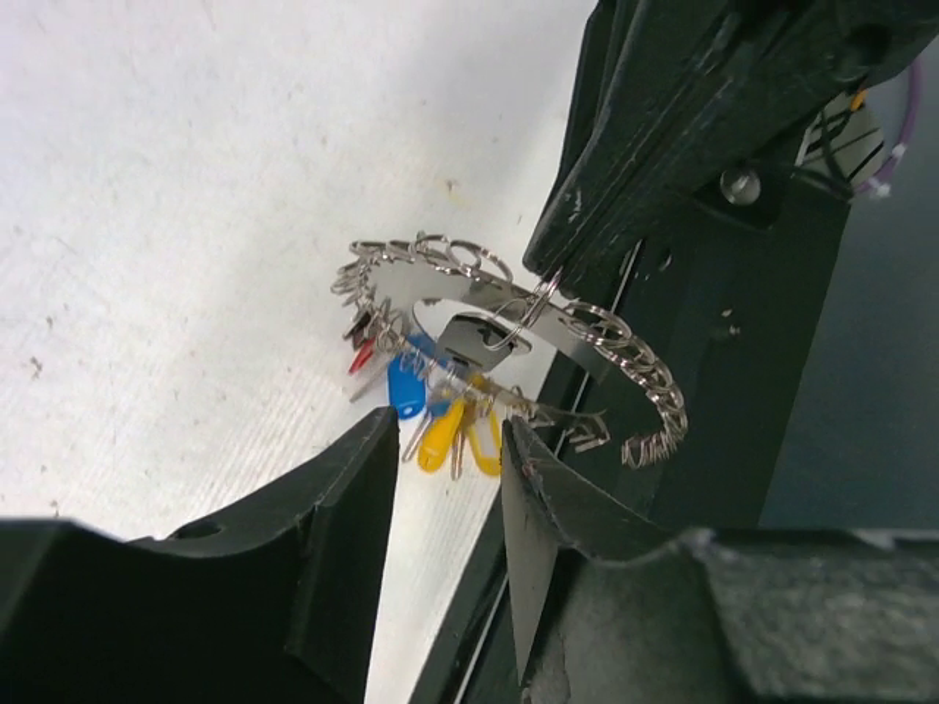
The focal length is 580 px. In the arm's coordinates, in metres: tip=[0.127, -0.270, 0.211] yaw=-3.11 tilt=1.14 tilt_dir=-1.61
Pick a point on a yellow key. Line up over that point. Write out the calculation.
Yellow key: at (437, 440)
Spot straight below the gripper: (409, 468)
Error right in the image ≈ 0.014 m
Error up in the image ≈ 0.016 m
Image right, in the arm's axes = (cos(yaw), sin(yaw)) = (cos(-3.11), sin(-3.11)) = (-1.000, -0.032)
Image up, in the arm's axes = (-sin(yaw), cos(yaw)) = (0.032, -1.000)
Move = error right × image right + error up × image up = 0.014 × (-1.000, -0.032) + 0.016 × (0.032, -1.000) = (-0.013, -0.016) m
Target = tip + move = (0.127, -0.270) + (-0.013, -0.016) = (0.114, -0.286) m
Length of the move = √((-0.013)² + (-0.016)²) = 0.021 m
Lined up before the move (within 0.02 m)? 0.021 ≥ 0.02, so no
